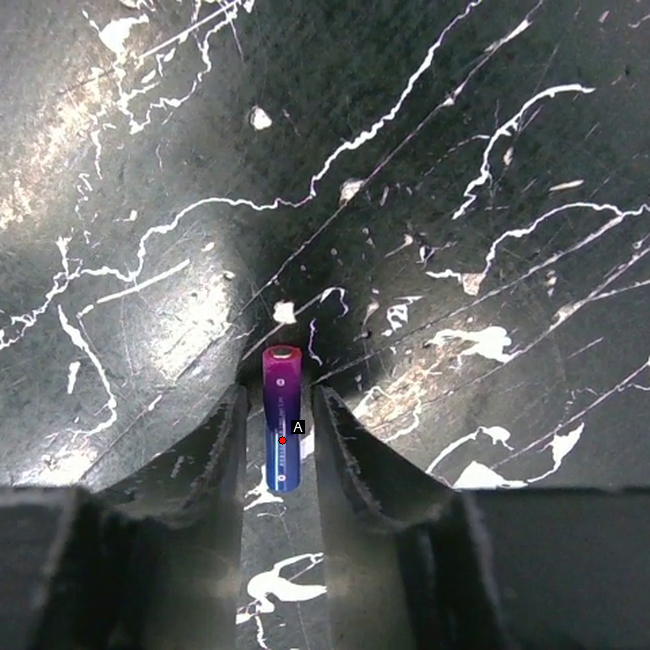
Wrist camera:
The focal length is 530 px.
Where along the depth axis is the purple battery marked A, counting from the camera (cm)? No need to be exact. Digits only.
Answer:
15
